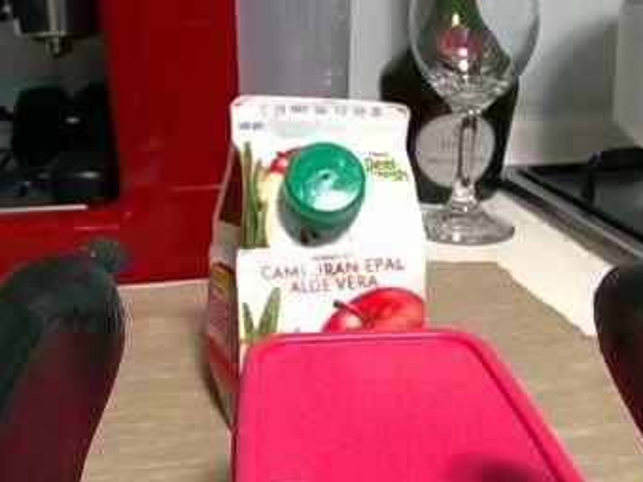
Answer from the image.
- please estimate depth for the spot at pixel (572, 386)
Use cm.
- 29.3cm
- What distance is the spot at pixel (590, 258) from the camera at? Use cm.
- 44.6cm
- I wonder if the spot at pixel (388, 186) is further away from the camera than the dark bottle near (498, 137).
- no
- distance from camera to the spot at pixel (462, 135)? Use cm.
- 49.2cm
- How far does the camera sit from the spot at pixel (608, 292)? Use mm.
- 100mm
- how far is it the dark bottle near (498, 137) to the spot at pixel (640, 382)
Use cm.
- 46.3cm
